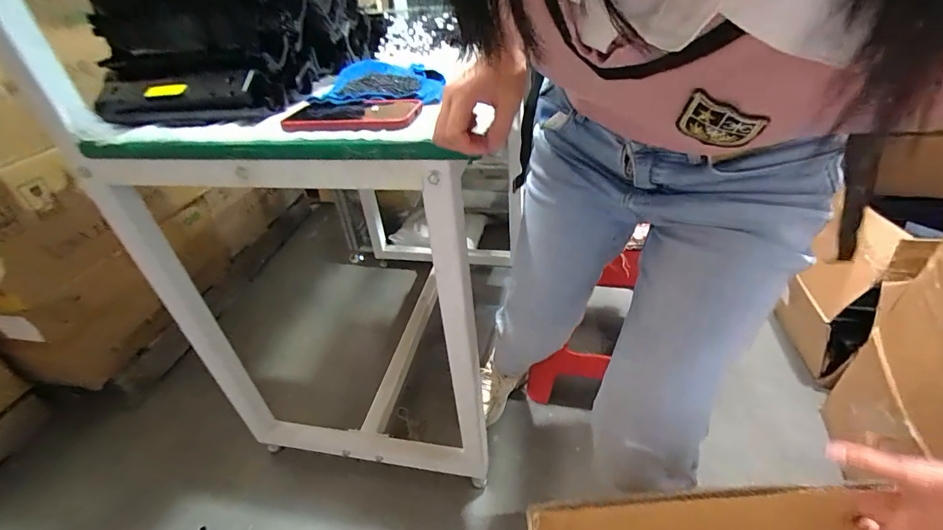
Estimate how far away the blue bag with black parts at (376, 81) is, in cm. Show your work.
Edge pixels: (310, 96), (441, 96)
Real span: about 19.6 cm
Span in the image = 441 - 310 = 131 px
Focal length: about 420 px
Depth = focal length * real span / span in the image = 420 * 19.6 / 131 = 62.8 cm
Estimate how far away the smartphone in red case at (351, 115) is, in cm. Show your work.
Edge pixels: (284, 118), (419, 114)
Real span: about 16.9 cm
Span in the image = sqrt((419 - 284)^2 + (118 - 114)^2) = 135 px
Depth = focal length * real span / span in the image = 420 * 16.9 / 135 = 52.6 cm
